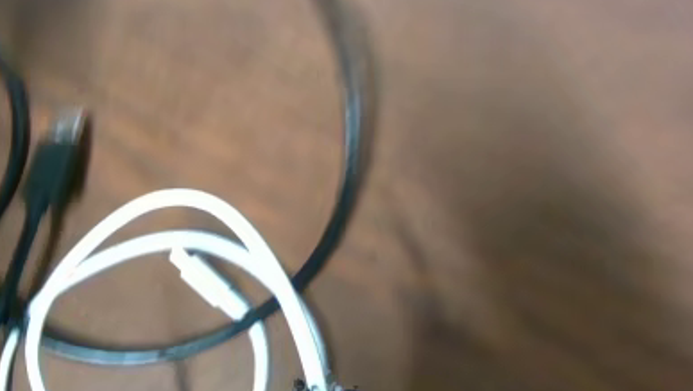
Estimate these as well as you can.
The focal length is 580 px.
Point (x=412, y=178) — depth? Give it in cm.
about 22.2 cm
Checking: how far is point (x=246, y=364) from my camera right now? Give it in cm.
about 18.7 cm
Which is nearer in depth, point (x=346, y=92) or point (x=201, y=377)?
point (x=201, y=377)
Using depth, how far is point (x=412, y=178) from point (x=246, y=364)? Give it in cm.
about 9.2 cm
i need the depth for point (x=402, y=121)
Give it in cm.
about 23.4 cm
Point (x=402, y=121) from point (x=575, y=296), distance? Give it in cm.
about 9.2 cm
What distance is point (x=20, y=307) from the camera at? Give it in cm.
about 18.9 cm
